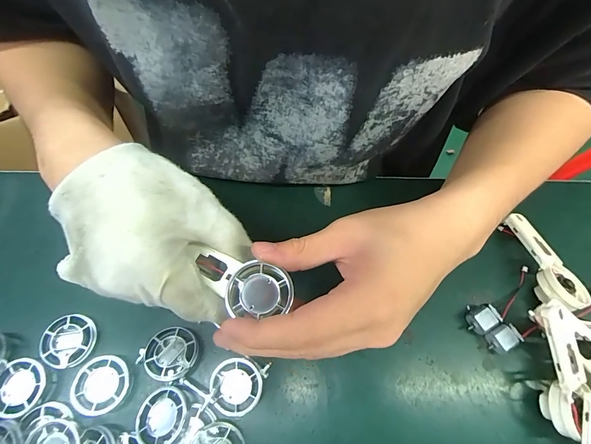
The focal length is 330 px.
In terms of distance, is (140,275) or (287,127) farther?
(287,127)

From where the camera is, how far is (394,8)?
0.570ft

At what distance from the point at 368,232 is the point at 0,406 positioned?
0.933ft

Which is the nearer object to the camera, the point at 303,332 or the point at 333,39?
the point at 303,332

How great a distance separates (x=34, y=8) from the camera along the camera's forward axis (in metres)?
0.24

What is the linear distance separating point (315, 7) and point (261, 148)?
0.13 meters

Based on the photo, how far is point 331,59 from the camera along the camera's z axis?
20.6 cm

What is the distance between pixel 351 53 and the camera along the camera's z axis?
7.85 inches

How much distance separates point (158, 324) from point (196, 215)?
0.13 metres

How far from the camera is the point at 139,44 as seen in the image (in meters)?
0.20

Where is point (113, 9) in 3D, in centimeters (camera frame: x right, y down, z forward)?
(-10.1, -11.8, 18.3)

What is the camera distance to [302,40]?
194mm

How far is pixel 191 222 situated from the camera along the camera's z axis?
0.19 meters

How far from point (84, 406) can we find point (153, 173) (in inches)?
7.20

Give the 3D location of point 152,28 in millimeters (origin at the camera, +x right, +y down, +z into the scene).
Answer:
(-83, -112, 191)

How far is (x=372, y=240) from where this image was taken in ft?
0.60

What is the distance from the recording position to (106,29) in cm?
19.3

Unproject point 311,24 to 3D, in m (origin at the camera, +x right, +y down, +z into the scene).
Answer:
(0.009, -0.110, 0.183)

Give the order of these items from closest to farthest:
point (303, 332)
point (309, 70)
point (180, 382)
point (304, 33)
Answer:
point (303, 332) → point (304, 33) → point (309, 70) → point (180, 382)

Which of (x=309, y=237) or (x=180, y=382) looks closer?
(x=309, y=237)

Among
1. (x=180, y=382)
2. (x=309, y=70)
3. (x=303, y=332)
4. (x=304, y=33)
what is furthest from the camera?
(x=180, y=382)

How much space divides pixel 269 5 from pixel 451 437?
339mm

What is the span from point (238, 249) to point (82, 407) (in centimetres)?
16.6
